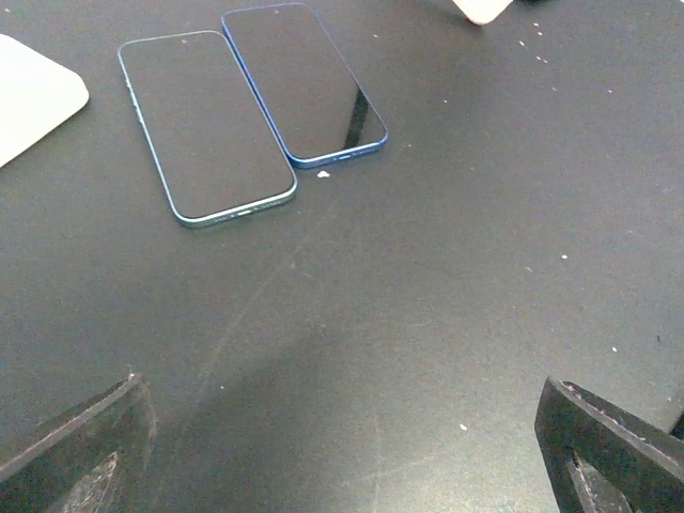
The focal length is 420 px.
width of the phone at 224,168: 0.073m
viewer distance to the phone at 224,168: 0.245m
